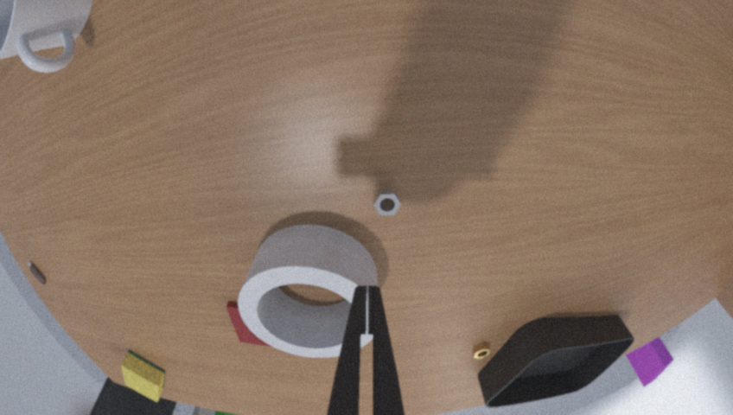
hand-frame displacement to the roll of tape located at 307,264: 3.7 centimetres left, 0.0 centimetres up and 1.9 centimetres forward.
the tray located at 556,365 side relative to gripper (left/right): Right.
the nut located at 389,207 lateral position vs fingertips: 1.5 centimetres right.
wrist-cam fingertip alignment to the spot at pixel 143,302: 26.9 centimetres left and 11.3 centimetres down.
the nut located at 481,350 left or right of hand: Right.
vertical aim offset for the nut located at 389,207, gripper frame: 1.7 centimetres up.
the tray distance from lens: 35.3 centimetres.
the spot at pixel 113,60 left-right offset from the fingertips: 19.3 centimetres left.
